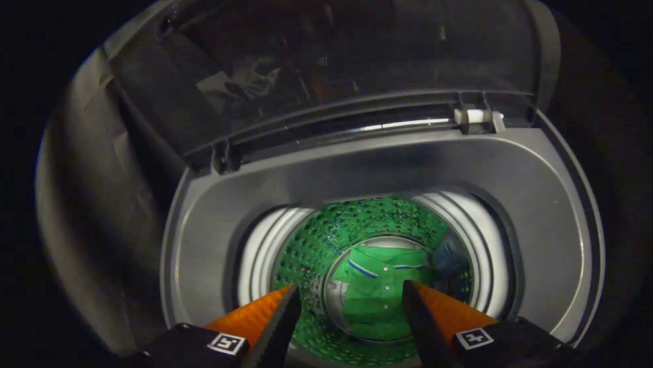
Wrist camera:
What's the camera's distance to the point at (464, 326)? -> 6.7cm from the camera.
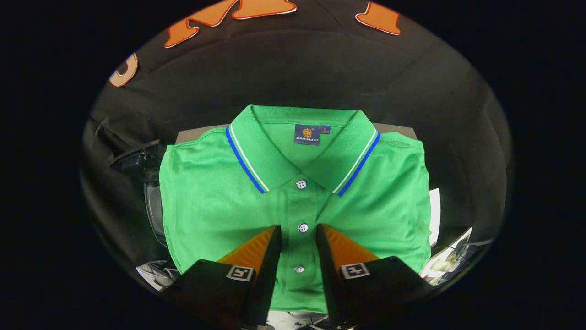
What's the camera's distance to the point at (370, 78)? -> 31.3cm from the camera.
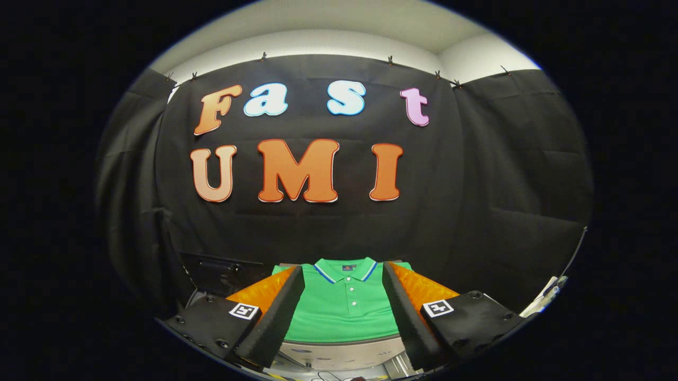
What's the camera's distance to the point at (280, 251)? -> 68.4cm from the camera.
